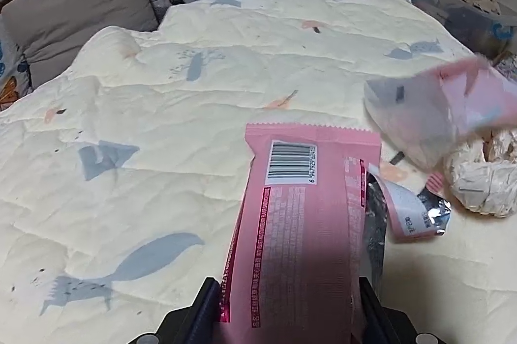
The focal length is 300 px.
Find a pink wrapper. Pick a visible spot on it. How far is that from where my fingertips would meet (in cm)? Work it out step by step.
Where the fingertips would meet: at (283, 287), depth ~ 13.1 cm
Pink wrapper: at (291, 304), depth ~ 10.2 cm
Ahead = object depth - fingertip depth = 10.2 - 13.1 = -2.9 cm
Right of the fingertips ~ 0.3 cm
Down from the fingertips ~ -0.1 cm
Straight-line distance = sqrt(ahead**2 + right**2 + down**2) = sqrt((-2.9)**2 + 0.3**2 + (-0.1)**2) = 2.9 cm
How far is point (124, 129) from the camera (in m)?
0.196
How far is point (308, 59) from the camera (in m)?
0.239
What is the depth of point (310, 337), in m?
0.098
